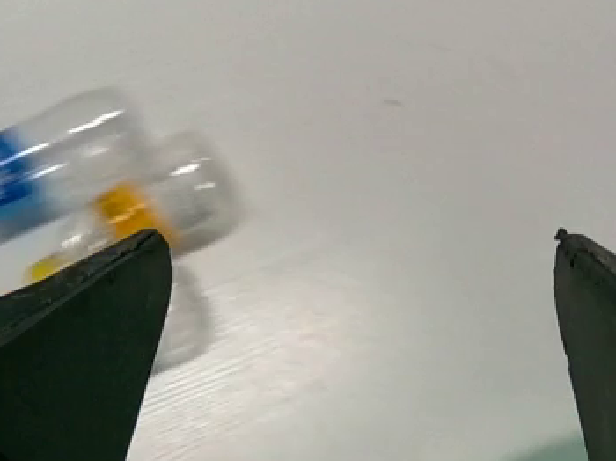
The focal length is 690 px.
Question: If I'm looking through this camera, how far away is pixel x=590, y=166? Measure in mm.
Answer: about 564 millimetres

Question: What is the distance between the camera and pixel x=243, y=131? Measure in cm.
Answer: about 55.6 centimetres

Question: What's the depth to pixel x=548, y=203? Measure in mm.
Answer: about 550 millimetres

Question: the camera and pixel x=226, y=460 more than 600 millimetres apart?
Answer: no

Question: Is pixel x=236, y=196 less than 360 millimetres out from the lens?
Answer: no

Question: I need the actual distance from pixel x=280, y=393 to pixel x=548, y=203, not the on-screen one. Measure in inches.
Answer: about 10.2 inches

